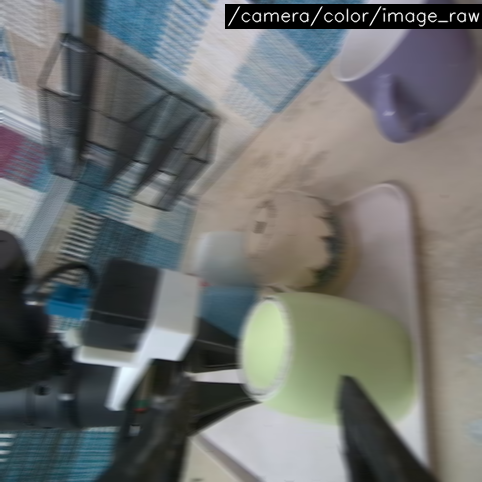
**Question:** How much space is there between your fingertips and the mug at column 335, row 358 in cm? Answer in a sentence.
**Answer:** The mug at column 335, row 358 lies roughly 8.3 centimetres from the fingertips.

